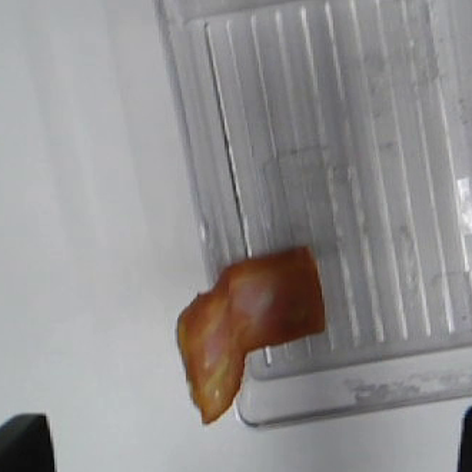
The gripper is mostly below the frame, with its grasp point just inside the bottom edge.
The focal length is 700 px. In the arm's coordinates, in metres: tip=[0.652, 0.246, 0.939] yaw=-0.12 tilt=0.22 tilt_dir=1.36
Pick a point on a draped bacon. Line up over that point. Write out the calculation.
Draped bacon: pixel (249, 315)
Where the gripper would land: (236, 284)
Error right in the image ≈ 0.006 m
Error up in the image ≈ -0.017 m
Image right, in the arm's axes = (cos(yaw), sin(yaw)) = (cos(-0.12), sin(-0.12)) = (0.993, -0.120)
Image up, in the arm's axes = (-sin(yaw), cos(yaw)) = (0.120, 0.993)
Move = error right · image right + error up · image up = 0.006 · (0.993, -0.120) + (-0.017) · (0.120, 0.993) = (0.004, -0.018) m
Goal = tip + move = (0.652, 0.246) + (0.004, -0.018) = (0.656, 0.228) m
Distance to move = √(0.004² + (-0.018)²) = 0.018 m
Lined up to begin with (within 0.02 m)? 0.018 < 0.02, so yes
